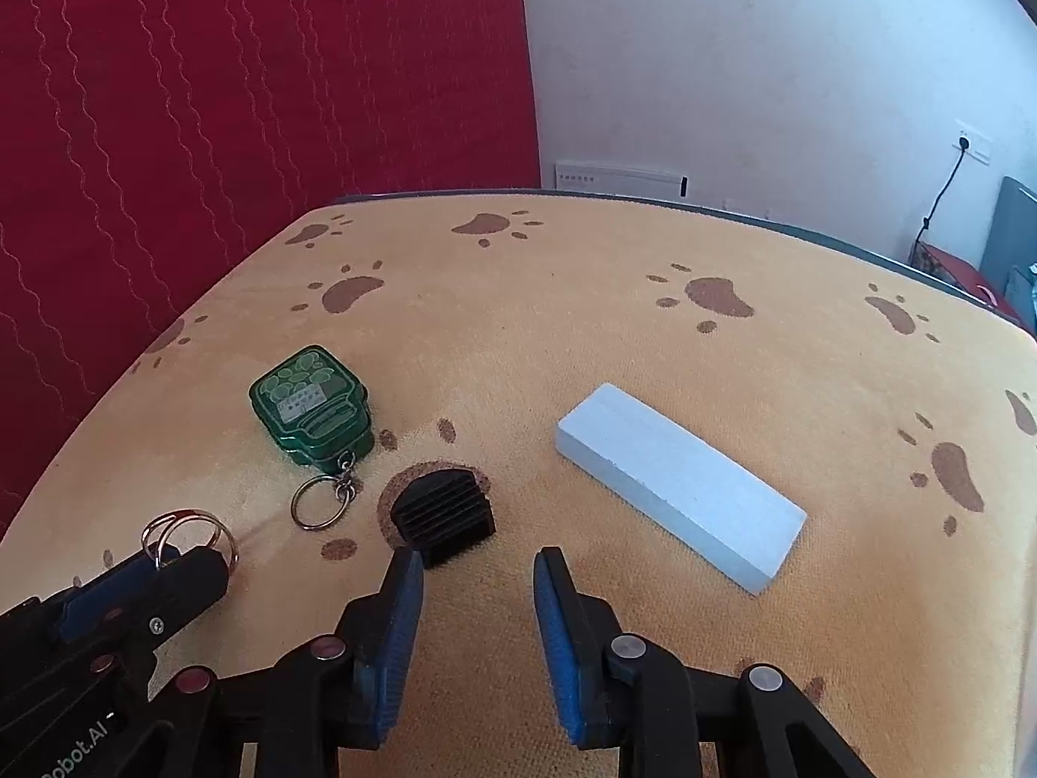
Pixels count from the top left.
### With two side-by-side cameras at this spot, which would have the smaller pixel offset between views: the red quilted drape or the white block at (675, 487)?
the red quilted drape

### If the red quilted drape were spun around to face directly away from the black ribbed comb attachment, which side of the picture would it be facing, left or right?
left

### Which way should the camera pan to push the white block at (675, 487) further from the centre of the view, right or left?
left

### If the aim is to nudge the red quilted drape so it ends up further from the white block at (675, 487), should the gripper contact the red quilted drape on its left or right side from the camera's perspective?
right

